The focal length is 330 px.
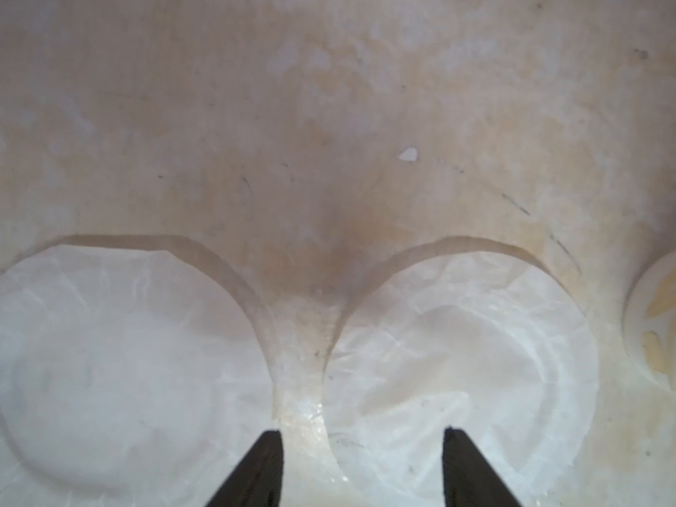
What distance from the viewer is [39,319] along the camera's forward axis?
0.135 meters

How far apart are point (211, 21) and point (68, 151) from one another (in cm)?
7.0

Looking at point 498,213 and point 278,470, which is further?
point 498,213

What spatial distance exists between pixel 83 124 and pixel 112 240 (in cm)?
4.1

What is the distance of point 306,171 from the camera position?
0.131 metres

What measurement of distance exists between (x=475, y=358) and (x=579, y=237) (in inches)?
2.53

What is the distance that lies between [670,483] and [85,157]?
0.934 ft

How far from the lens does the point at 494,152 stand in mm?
129

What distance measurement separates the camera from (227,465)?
14.0 cm

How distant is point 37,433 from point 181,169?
115 millimetres

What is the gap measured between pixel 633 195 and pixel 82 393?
0.778 feet

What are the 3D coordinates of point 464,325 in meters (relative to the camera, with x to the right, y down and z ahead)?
(0.054, 0.029, 0.135)

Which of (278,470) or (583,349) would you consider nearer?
(278,470)

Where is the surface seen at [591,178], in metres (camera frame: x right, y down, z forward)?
(0.105, -0.029, 0.130)

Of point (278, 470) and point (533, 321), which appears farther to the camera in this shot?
point (533, 321)

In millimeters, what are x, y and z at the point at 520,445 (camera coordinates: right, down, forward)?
(82, 81, 140)

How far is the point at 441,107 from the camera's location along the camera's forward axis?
128 millimetres

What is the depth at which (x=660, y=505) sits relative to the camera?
0.469 feet

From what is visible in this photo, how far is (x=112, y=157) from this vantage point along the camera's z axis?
0.131 metres

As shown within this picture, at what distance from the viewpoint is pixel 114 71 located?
12.9 centimetres

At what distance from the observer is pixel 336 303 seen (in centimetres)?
13.6
